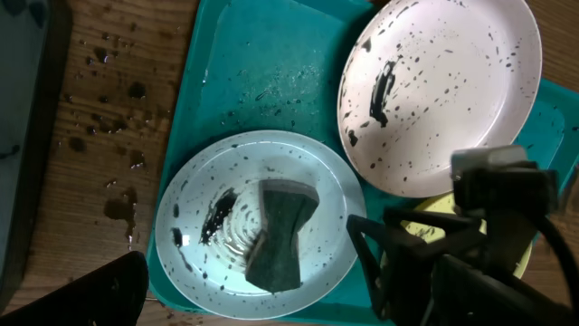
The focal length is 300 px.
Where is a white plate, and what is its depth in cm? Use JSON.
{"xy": [457, 48], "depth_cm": 25.0}
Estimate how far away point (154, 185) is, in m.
0.251
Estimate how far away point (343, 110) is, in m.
0.253
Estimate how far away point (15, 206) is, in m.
0.205
